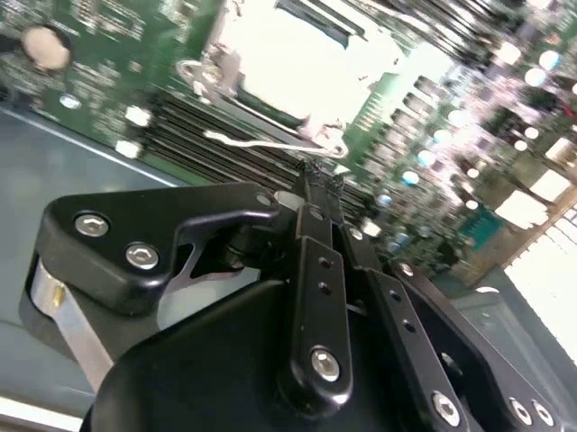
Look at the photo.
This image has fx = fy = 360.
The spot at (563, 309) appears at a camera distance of 0.172m.
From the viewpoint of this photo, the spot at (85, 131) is 0.206m away.
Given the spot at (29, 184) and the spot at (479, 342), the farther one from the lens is the spot at (29, 184).
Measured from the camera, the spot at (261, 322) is 0.074m away.
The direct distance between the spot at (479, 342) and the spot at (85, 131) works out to 0.218m.
